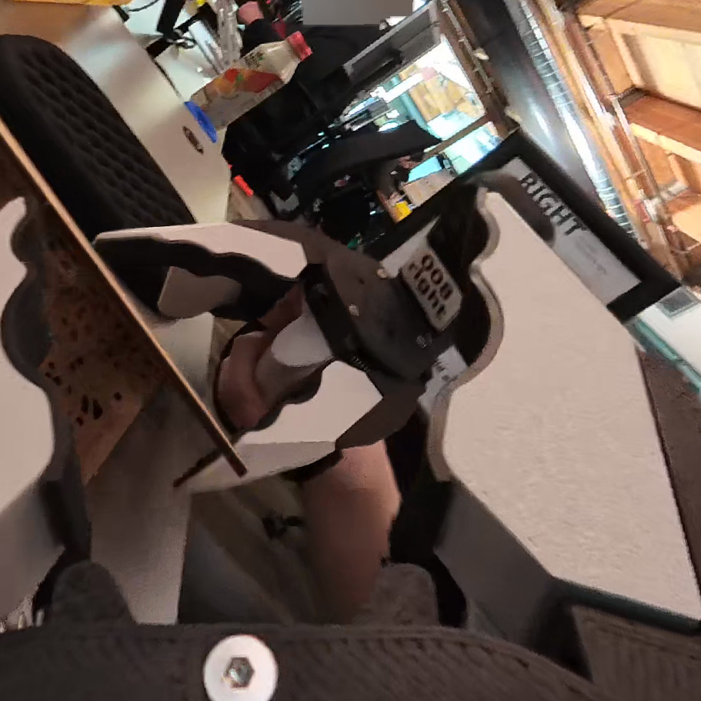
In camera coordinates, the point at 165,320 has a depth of 13.3 in.
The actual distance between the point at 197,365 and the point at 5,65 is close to 7.4 in.
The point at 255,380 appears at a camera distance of 12.3 in.
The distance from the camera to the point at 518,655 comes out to 2.3 in.
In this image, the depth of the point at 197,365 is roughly 13.6 in.
